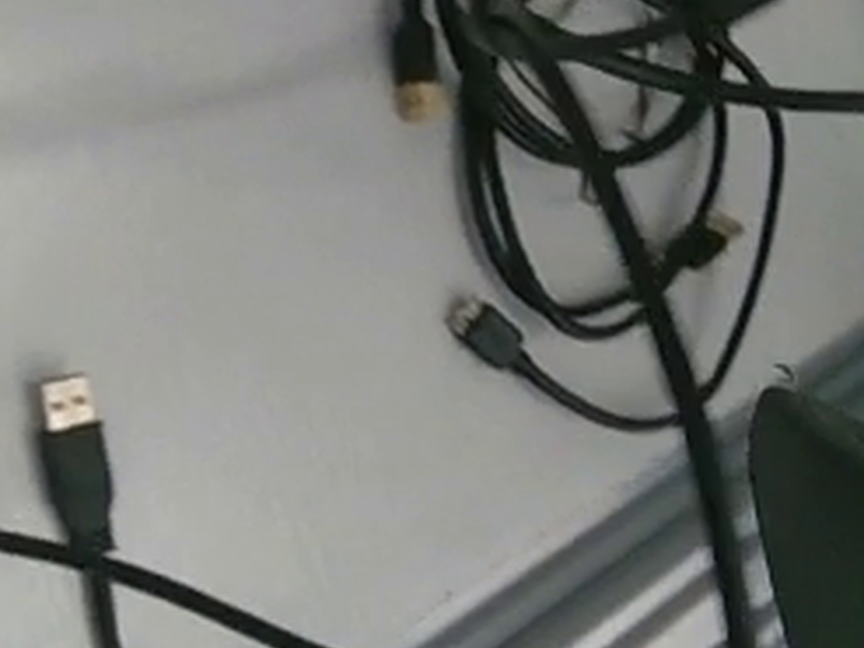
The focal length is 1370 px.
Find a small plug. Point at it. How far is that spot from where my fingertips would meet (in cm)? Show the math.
Where the fingertips would meet: pixel (304, 431), depth ≈ 14.9 cm
Small plug: pixel (414, 71), depth ≈ 42.9 cm
Ahead = object depth - fingertip depth = 42.9 - 14.9 = 28.0 cm
Right of the fingertips ≈ 3.1 cm
Down from the fingertips ≈ -8.1 cm
Straight-line distance = √(ahead² + right² + down²) = √(28.0² + 3.1² + (-8.1)²) = 29.3 cm
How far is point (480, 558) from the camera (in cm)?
45.8
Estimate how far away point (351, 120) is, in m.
0.42
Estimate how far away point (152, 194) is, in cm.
38.2
